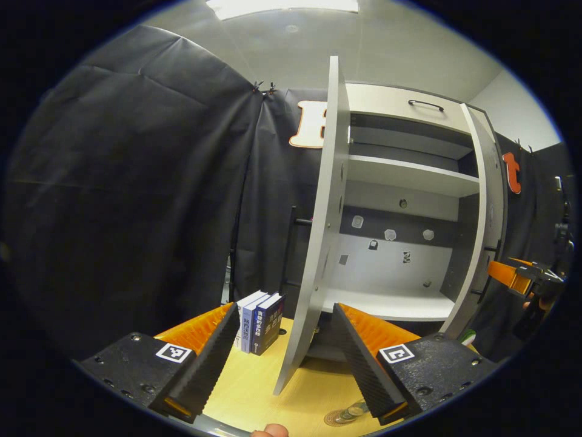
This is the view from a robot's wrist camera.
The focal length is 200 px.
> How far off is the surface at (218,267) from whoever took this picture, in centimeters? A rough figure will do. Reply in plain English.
The depth of the surface at (218,267) is 75 cm.
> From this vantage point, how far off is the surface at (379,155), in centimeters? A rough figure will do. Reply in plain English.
Seen from the camera, the surface at (379,155) lies at a depth of 66 cm.
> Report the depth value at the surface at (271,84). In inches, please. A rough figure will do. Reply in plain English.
From the lens, the surface at (271,84) is about 33 in away.
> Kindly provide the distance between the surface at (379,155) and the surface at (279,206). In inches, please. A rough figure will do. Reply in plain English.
Measured in 3D, the distance from the surface at (379,155) to the surface at (279,206) is 18 in.
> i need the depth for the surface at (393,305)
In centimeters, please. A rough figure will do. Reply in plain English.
The z-distance from the camera to the surface at (393,305) is 45 cm.
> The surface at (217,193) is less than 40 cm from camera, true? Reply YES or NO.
NO.
